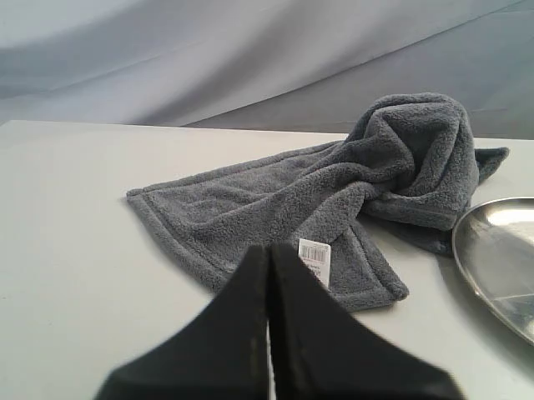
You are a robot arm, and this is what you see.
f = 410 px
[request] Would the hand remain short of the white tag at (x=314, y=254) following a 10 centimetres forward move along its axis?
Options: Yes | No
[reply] Yes
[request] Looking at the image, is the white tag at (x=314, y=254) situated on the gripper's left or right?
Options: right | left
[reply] right
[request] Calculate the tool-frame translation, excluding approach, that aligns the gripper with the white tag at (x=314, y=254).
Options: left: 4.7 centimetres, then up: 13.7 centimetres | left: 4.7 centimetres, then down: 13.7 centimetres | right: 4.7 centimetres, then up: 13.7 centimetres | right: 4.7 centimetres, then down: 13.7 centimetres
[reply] right: 4.7 centimetres, then down: 13.7 centimetres
